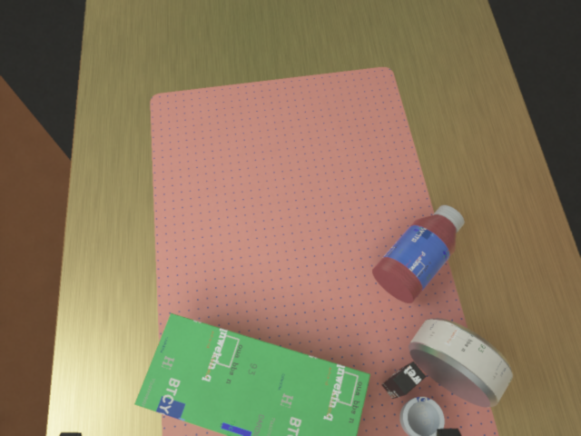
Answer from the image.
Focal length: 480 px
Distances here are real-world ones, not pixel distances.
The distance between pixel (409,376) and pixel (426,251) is 12.0 centimeters.
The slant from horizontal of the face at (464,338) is 18°.
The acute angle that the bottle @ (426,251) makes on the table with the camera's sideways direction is 48°.
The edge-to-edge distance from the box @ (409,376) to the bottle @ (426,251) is 6.1 centimeters.
